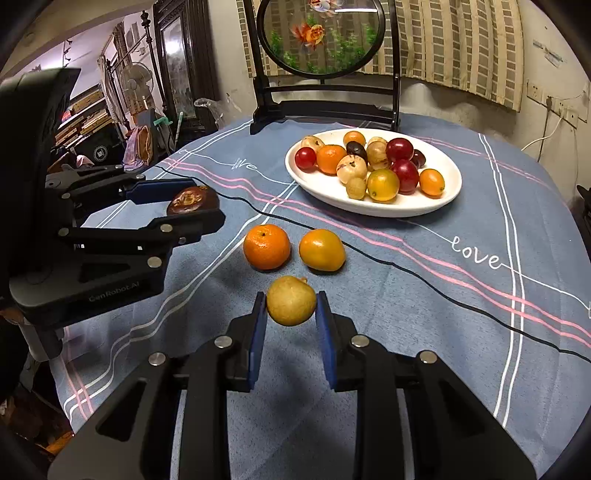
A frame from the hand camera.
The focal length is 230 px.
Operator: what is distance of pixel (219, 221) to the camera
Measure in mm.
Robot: Approx. 149mm.
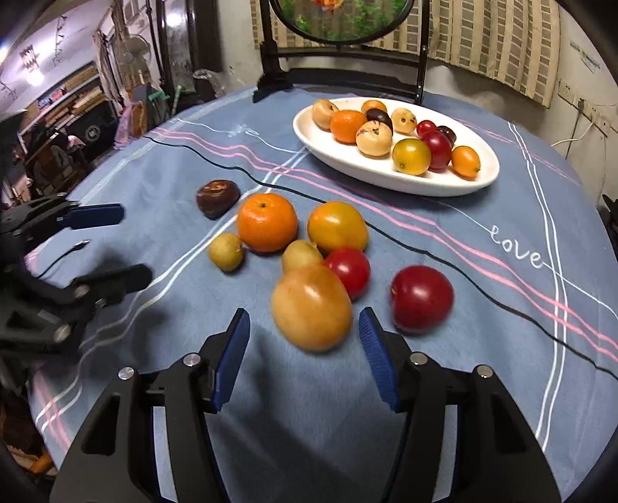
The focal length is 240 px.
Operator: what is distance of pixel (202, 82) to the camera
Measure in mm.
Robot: Approx. 1093mm.
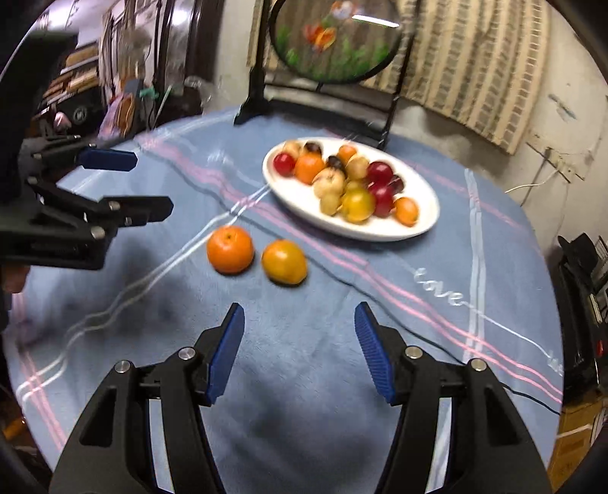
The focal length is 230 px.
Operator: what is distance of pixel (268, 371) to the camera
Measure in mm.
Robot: Approx. 154mm.
